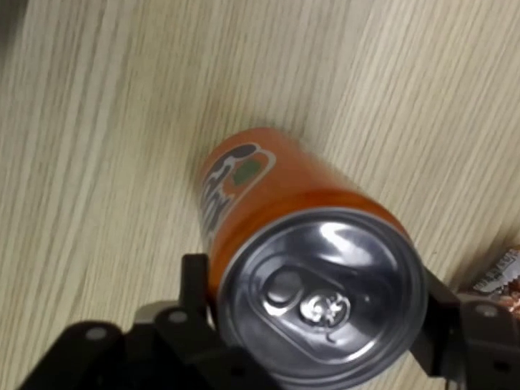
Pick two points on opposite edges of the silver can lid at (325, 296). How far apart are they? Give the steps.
Actual size ≈ 5.1 cm
Endpoints: (252, 237), (399, 356)
Apparent size = √((399 - 252)² + (356 - 237)²) = 189 px
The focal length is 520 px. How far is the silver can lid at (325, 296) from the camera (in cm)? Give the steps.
Distance from the camera = focal length × actual size / apparent size = 520 × 5.1 / 189 = 14.0 cm
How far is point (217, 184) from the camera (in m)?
0.186
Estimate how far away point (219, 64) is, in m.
0.221
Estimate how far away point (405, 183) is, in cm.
24.4
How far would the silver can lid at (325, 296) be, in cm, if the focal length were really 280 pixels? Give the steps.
Distance from the camera = focal length × actual size / apparent size = 280 × 5.1 / 189 = 7.6 cm
